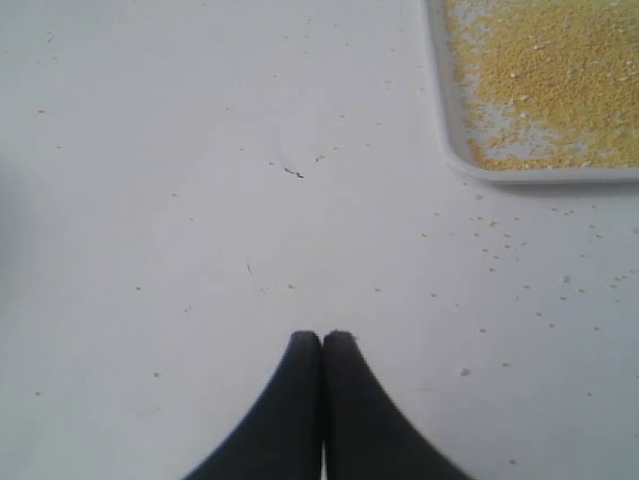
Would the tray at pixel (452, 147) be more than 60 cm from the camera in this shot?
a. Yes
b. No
b

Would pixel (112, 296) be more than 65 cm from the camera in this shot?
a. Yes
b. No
b

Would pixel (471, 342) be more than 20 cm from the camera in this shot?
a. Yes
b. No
a

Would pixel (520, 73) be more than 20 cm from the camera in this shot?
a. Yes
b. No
a

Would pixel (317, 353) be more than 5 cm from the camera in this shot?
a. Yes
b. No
a

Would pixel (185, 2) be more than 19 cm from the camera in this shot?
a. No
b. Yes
b

